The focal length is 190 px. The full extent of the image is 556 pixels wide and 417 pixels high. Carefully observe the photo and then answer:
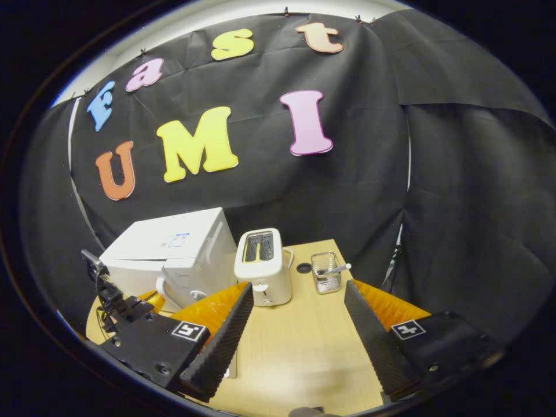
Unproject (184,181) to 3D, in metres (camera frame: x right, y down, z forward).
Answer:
(-0.415, -0.136, 0.739)

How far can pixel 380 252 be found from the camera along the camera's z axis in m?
0.922

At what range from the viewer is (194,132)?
26.39 inches

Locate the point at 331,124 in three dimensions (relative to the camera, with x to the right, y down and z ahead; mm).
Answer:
(208, -382, 650)

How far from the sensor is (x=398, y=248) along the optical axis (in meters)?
0.941

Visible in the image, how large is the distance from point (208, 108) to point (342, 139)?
578 millimetres

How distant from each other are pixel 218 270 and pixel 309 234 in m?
0.498

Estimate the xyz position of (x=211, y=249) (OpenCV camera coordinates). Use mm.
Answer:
(-173, 118, 447)

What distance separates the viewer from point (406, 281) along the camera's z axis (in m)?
0.881

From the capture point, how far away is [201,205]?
0.777 m

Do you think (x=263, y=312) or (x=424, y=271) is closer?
(x=263, y=312)

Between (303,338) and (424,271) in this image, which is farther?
(424,271)

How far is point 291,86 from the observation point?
59.9 cm

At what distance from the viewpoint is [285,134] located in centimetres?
67.1

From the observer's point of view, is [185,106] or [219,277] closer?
[219,277]

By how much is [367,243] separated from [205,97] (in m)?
1.112

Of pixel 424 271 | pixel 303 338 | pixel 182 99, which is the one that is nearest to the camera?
pixel 303 338

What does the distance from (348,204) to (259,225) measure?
0.416m

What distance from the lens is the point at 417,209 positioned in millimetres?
707

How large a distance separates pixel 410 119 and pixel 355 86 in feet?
0.957

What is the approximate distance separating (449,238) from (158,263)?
39.78 inches

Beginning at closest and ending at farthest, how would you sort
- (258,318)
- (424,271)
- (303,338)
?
(303,338)
(258,318)
(424,271)

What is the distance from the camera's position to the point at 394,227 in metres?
0.856
